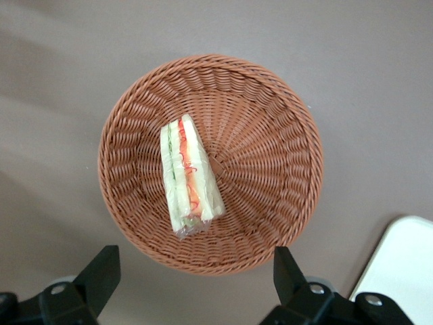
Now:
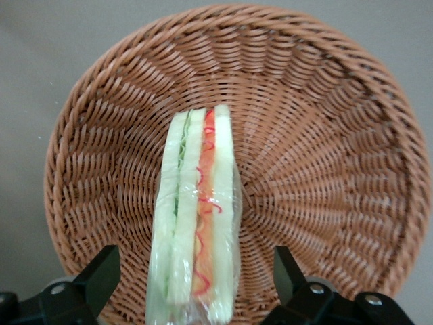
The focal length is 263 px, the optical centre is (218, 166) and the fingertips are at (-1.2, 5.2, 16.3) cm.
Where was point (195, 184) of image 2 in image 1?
[180, 161]
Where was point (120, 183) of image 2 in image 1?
[142, 179]
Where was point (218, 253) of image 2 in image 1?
[199, 189]
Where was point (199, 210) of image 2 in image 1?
[186, 173]
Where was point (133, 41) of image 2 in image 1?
[126, 96]
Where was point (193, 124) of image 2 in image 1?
[172, 130]
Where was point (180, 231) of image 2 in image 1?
[178, 185]
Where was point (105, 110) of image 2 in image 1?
[122, 138]
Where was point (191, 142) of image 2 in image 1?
[173, 140]
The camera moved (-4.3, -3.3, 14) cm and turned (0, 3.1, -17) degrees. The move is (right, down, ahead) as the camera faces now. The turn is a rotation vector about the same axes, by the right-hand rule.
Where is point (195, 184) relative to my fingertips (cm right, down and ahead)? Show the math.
Same point in image 1: (180, 161)
Lens distortion: small
Corrected for the turn = (180, 161) rotated by (0, -3.1, 17) degrees = (169, 148)
Parallax in y = 148 - 184 = -36 px
Pixels from centre = 148 - 166 = -18 px
Depth = (focal length * move down - pixels from centre * move ahead) / parallax = (263 * (-3.3) - (-18) * 14) / (-36) = (-867.9 - (-252)) / (-36) = -615.9 / (-36) = 17.1 cm
Right of the camera = (x - centre x) * depth / focal length = (195 - 218) * 17.1 / 263 = -1.5 cm
Down from the camera = (y - centre y) * depth / focal length = (184 - 166) * 17.1 / 263 = 1.2 cm
From the fingertips = (right, down, depth) - fingertips = (-1.5, 1.2, 17.1) - (-1.2, 5.2, 16.3) = (-0.3, -4.0, 0.8) cm
Between the fingers? no
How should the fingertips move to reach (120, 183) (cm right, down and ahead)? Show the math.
Same point in image 1: (142, 179)
Lens distortion: small
Corrected for the turn = (142, 179) rotated by (0, -3.1, 17) degrees = (126, 154)
Parallax in y = 154 - 183 = -29 px
Pixels from centre = 154 - 166 = -12 px
Depth = (focal length * move down - pixels from centre * move ahead) / parallax = (263 * (-3.3) - (-12) * 14) / (-29) = (-867.9 - (-168)) / (-29) = -699.9 / (-29) = 24.1 cm
Right of the camera = (x - centre x) * depth / focal length = (120 - 218) * 24.1 / 263 = -9.0 cm
Down from the camera = (y - centre y) * depth / focal length = (183 - 166) * 24.1 / 263 = 1.6 cm
From the fingertips = (right, down, depth) - fingertips = (-9.0, 1.6, 24.1) - (-1.2, 5.2, 16.3) = (-7.8, -3.6, 7.8) cm
Between the fingers? no
